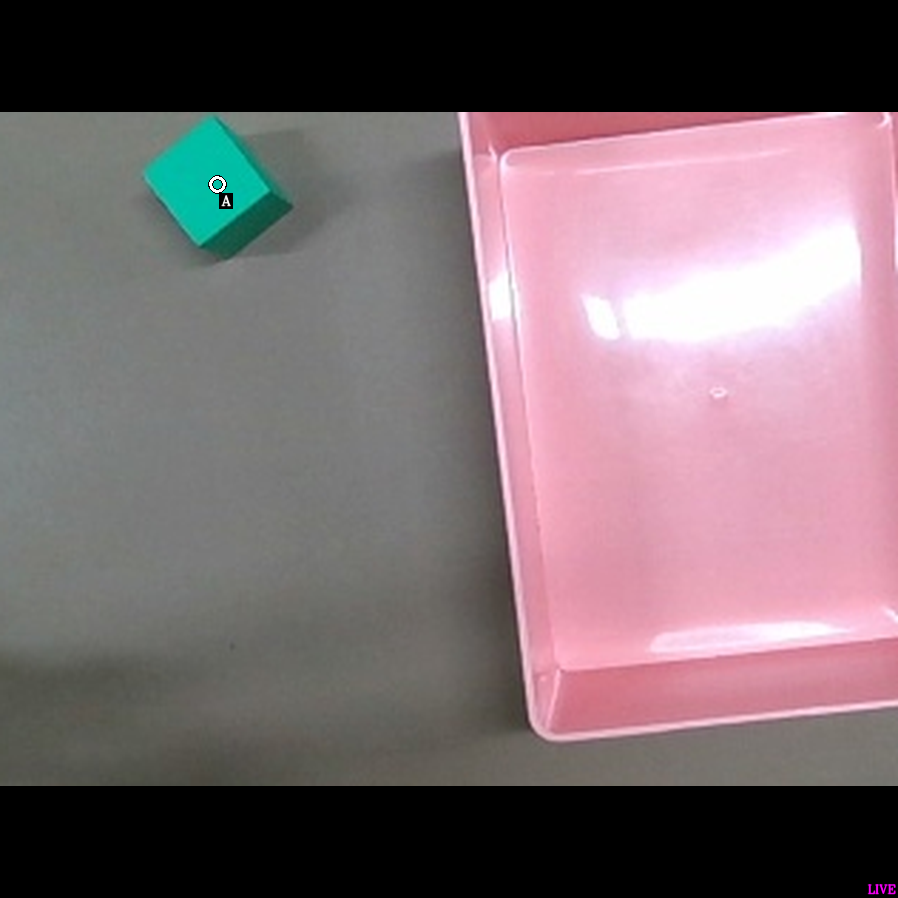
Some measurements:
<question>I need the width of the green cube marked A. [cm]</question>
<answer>Around 5.2 cm</answer>
